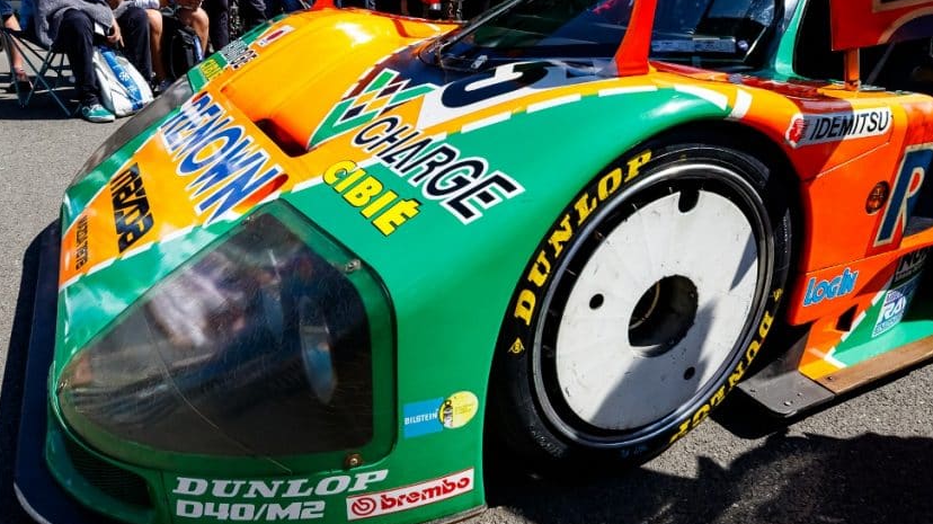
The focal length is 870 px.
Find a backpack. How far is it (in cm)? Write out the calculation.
Location: (118, 82)
Edges: (96, 47), (138, 110)
Apparent size = √((138 - 96)² + (110 - 47)²) = 76 px
Real size ≈ 42.2 cm
Distance = focal length × real size / apparent size = 870 × 42.2 / 76 = 483.1 cm
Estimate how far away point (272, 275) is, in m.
1.738
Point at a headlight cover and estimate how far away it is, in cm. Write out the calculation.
Location: (241, 352)
Edges: (61, 411), (387, 303)
Apparent size = √((387 - 61)² + (411 - 303)²) = 343 px
Real size ≈ 67.9 cm
Distance = focal length × real size / apparent size = 870 × 67.9 / 343 = 172.2 cm
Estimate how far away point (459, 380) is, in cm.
173.2
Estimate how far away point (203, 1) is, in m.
5.371
